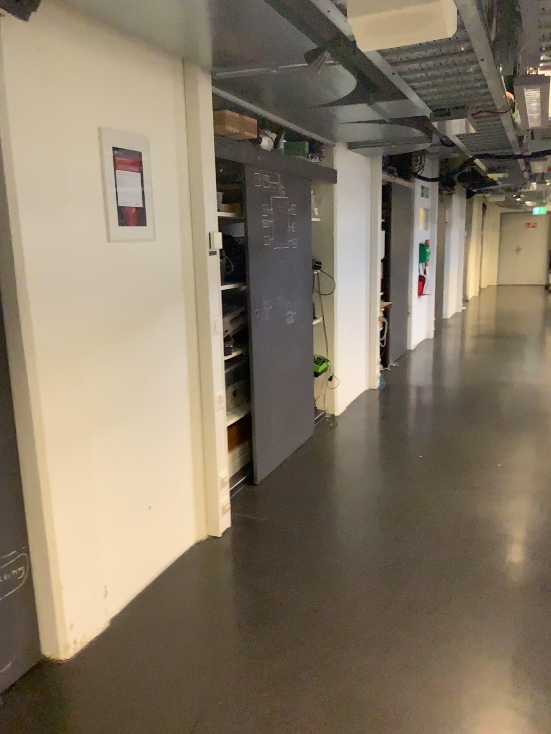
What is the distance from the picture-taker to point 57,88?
203 cm

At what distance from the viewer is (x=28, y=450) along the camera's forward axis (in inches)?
81.7

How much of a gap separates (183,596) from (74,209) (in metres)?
1.62

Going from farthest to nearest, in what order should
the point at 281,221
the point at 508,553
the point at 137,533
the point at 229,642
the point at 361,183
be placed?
the point at 361,183 > the point at 281,221 > the point at 508,553 > the point at 137,533 > the point at 229,642

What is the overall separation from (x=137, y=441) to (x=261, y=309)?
4.94 ft

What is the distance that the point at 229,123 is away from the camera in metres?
3.80

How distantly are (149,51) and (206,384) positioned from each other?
1471 mm

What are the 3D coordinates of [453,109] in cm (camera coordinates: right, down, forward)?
(90, -130, 312)

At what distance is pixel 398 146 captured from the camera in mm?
4609

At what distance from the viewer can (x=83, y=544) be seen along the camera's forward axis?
228 cm

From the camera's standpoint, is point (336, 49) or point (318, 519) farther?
point (318, 519)

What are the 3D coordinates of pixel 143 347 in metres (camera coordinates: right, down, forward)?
(-0.56, -0.08, 2.60)

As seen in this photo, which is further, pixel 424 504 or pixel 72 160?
pixel 424 504

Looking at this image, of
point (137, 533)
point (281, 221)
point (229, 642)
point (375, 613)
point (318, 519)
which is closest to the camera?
point (229, 642)

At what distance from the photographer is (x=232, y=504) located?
3.55 meters

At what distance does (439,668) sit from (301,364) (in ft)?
7.98

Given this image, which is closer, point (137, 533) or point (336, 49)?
point (336, 49)

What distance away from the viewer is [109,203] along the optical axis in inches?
91.0

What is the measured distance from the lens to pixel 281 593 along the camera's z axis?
261cm

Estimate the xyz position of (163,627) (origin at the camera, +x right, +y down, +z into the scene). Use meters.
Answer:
(-0.44, 1.03, 2.39)

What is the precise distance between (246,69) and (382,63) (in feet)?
2.12

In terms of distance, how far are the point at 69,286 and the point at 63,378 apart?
0.32 meters

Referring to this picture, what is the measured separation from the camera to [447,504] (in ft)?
11.2
